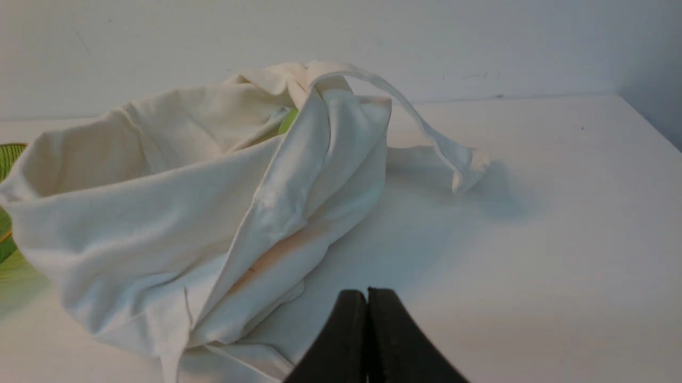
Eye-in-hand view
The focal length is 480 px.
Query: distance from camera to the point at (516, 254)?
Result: I'd say 34.0 centimeters.
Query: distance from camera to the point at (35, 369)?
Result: I'd say 28.0 centimeters.
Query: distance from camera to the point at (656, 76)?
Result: I'd say 53.9 centimeters.
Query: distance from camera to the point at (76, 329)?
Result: I'd say 30.4 centimeters.
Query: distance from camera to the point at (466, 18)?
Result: I'd say 50.2 centimeters.
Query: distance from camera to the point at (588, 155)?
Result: I'd say 44.8 centimeters.
